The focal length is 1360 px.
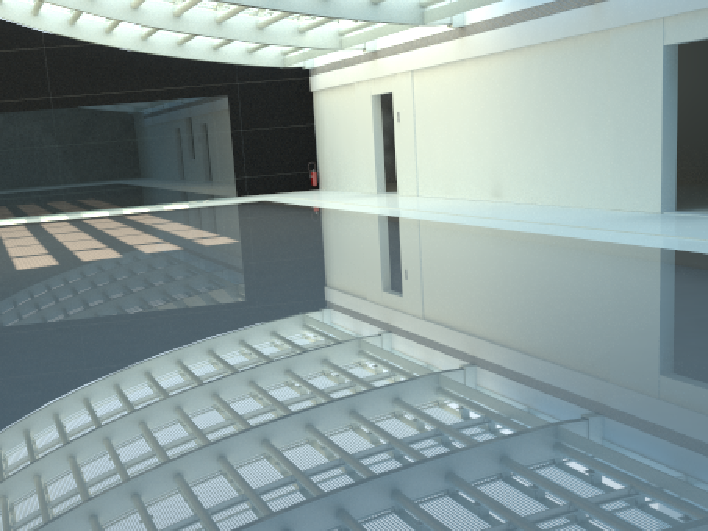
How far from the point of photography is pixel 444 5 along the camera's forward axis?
2690cm

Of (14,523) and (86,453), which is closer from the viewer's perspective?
(14,523)

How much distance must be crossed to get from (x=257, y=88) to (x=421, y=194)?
987cm

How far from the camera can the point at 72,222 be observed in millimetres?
34032

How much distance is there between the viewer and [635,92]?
21.6 metres

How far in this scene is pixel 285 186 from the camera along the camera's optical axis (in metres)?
40.6

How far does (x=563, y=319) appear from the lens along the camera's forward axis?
11.1m

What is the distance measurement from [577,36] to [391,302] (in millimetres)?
11596

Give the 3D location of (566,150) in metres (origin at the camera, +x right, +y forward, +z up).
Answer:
(3.52, 24.15, 1.80)

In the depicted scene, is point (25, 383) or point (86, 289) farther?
point (86, 289)

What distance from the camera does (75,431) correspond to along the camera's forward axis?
312 inches

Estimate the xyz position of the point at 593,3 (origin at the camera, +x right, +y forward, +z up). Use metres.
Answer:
(3.63, 22.85, 3.83)

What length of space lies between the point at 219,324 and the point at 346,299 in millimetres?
1640

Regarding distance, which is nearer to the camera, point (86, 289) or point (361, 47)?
point (86, 289)

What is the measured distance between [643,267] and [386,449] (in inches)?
314

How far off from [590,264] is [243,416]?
7.71m

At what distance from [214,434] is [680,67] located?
76.4 feet

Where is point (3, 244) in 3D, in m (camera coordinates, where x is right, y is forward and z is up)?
(-6.82, 27.30, 0.41)

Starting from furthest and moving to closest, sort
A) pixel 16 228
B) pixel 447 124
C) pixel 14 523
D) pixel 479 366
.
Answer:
pixel 16 228
pixel 447 124
pixel 479 366
pixel 14 523

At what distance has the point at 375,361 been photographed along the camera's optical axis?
9687mm

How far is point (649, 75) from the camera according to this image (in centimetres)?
2115

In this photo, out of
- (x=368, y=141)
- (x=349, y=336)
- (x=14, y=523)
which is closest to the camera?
(x=14, y=523)

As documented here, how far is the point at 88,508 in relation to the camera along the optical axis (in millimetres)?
6102
